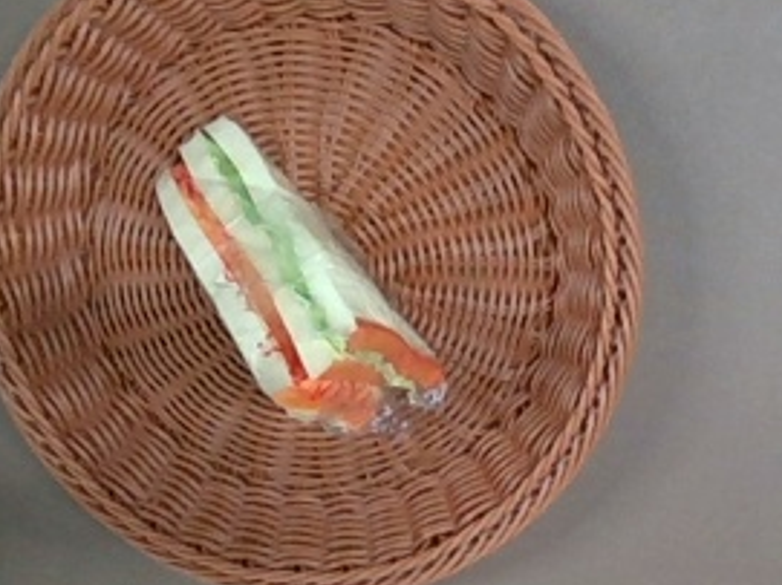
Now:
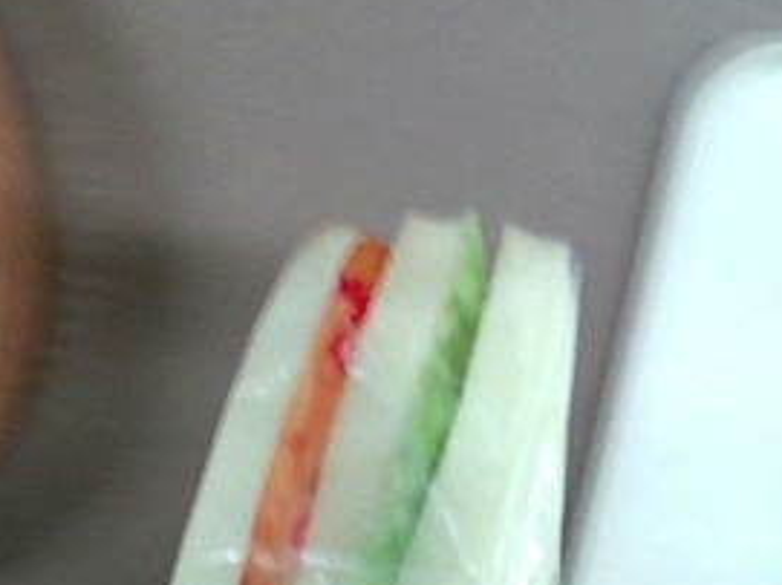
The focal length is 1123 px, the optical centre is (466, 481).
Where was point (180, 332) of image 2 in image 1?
[705, 353]
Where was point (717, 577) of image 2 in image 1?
out of view
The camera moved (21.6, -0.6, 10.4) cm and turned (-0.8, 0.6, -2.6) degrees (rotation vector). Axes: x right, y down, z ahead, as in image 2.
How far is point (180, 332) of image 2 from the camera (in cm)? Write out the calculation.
Match in image 1: (705, 353)
Lens distortion: small
Without the rotation = (705, 353) rotated by (0.8, -0.6, 2.6) degrees = (699, 348)
Parallax in x = 699 - 180 = 519 px
Pixels from centre = 699 - 466 = 233 px
Depth = (focal length * move right - pixels from centre * move ahead) / parallax = (1123 * 21.6 - 233 * 10.4) / 519 = (24256.8 - 2423.2) / 519 = 21833.6 / 519 = 42.1 cm
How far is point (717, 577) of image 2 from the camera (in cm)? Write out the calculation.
Match in image 1: out of view, so can't triangulate
Depth by eye ≈ 43.1 cm
